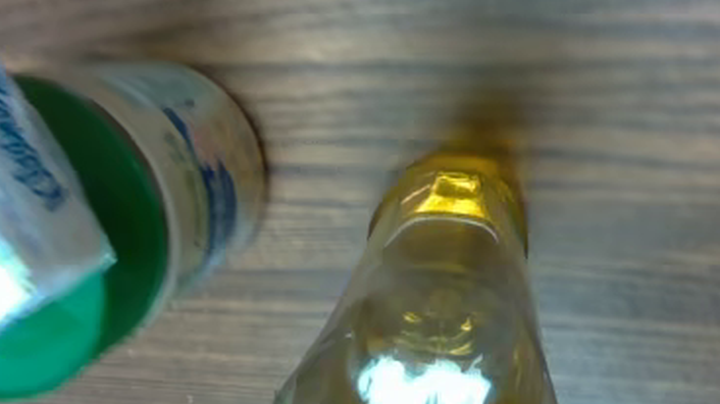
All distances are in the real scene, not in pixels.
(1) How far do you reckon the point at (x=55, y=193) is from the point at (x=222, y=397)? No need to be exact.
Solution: Roughly 14 cm in a straight line.
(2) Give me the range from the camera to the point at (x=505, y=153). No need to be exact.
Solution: Approximately 18 cm.
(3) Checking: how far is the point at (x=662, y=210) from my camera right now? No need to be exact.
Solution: Close to 17 cm.
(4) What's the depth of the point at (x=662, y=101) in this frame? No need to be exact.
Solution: Close to 17 cm.
